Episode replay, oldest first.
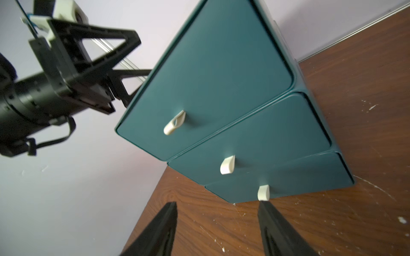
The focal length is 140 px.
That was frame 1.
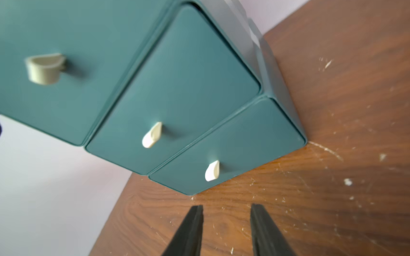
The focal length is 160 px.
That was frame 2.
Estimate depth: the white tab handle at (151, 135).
13.9cm
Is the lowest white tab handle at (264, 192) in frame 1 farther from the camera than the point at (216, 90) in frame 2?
yes
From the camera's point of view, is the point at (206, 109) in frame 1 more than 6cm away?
yes
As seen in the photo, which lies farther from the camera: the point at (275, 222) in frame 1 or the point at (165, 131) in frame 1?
the point at (165, 131) in frame 1
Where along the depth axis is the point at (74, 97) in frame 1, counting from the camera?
16.6cm
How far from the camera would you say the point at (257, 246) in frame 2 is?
8.4cm
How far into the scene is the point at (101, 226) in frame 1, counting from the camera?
52.1cm
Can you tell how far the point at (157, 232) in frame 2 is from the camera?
27.1cm
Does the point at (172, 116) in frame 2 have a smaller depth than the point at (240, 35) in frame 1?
no
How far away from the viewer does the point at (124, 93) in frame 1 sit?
24.7cm
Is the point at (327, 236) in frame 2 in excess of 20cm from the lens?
no
